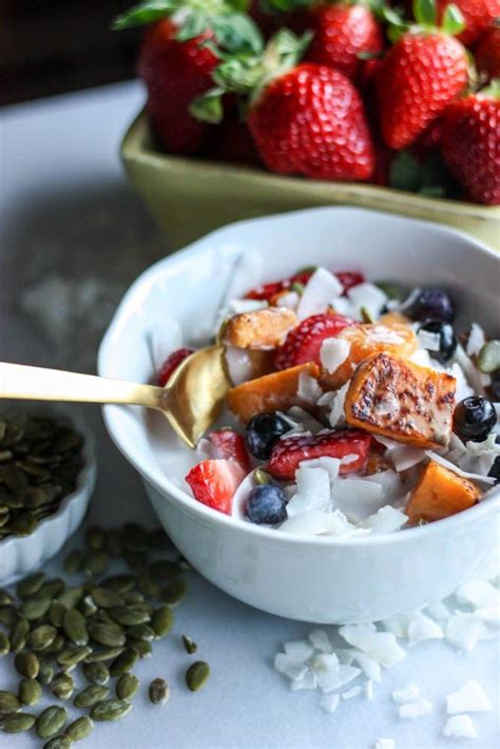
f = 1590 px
Q: What's the camera depth reading for the strawberry @ (297,112) in inches?
A: Roughly 17.4 inches from the viewpoint.
Q: Would you mind estimating how wide the strawberry @ (297,112) is in inches?
A: 1.2 inches wide.
Q: Measure how far the blueberry @ (433,305) and the strawberry @ (297,112) are from each other. [inches]
A: It comes to 2.6 inches.
Q: How long does the sliced strawberry @ (320,449) measure from end to end in inches?
A: About 1.0 inches, I think.
Q: Longest side of the coconut flake @ (373,644) — how long in inches?
A: Somewhere around 0.7 inches.
